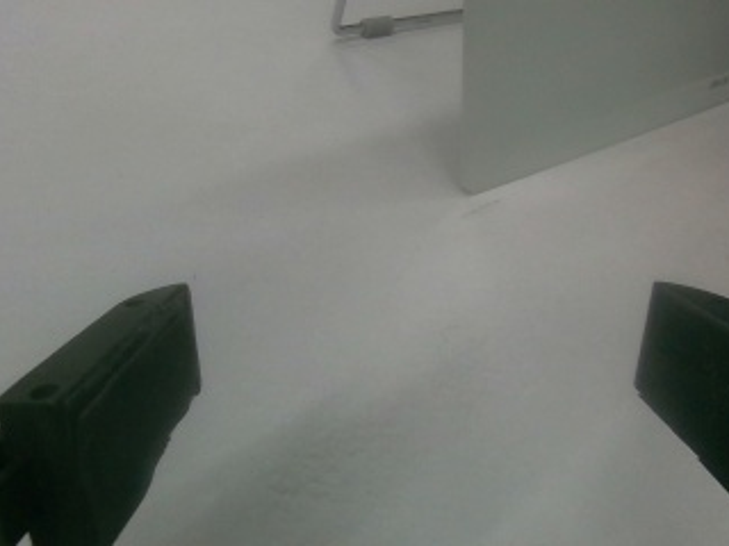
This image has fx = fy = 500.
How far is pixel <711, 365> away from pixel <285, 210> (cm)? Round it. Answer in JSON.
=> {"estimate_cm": 15}
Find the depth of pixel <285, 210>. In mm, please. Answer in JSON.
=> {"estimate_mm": 191}
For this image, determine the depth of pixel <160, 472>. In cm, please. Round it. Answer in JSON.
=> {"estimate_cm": 13}
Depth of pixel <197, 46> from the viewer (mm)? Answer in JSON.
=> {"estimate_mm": 258}
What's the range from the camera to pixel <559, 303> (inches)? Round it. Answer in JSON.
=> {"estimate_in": 7}
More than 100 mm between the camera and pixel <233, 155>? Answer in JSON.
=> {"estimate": true}
